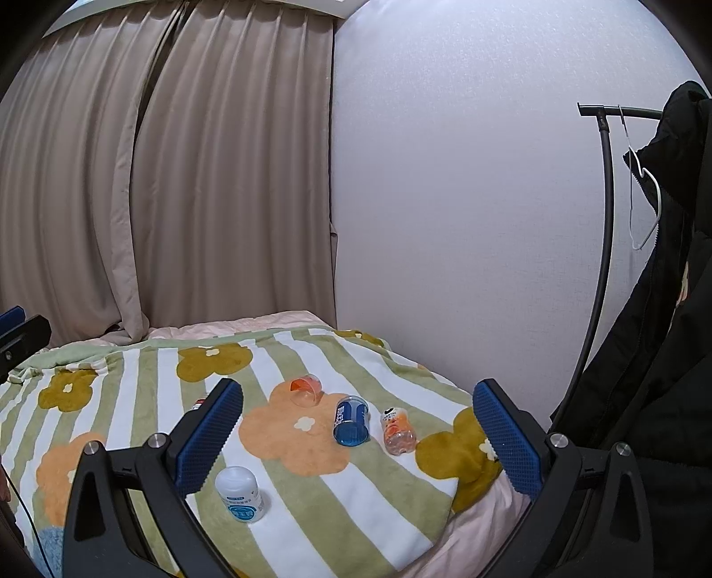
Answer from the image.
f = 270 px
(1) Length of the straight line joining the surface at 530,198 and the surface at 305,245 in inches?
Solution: 41.3
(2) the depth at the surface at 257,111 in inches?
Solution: 40.4
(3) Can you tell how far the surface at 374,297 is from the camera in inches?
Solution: 44.5
